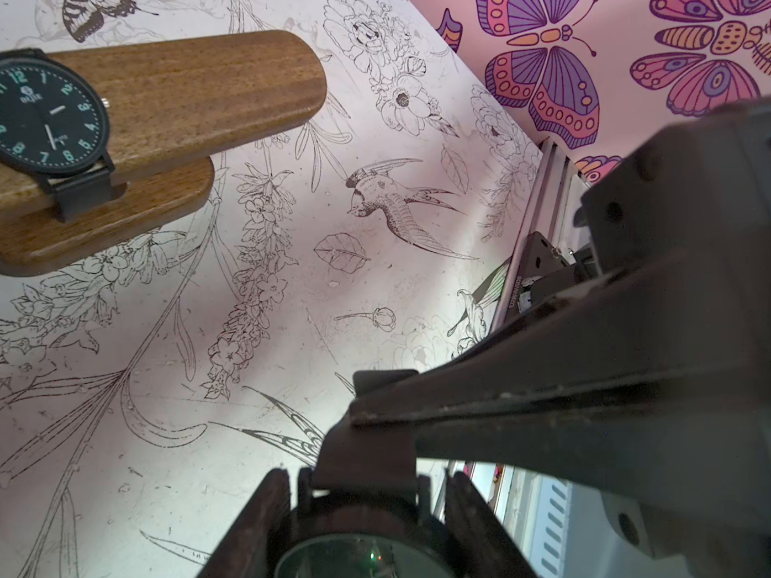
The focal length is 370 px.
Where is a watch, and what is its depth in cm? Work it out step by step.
Pixel: (35, 113)
Edges: (1, 162), (81, 77)
Size in the image = √((81 - 1)² + (162 - 77)²) = 117 px
Physical size ≈ 4.2 cm
Distance = focal length · physical size / size in the image = 370 · 4.2 / 117 = 13.3 cm
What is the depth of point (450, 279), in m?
0.354
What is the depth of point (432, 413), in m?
0.085
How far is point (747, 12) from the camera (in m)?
0.396
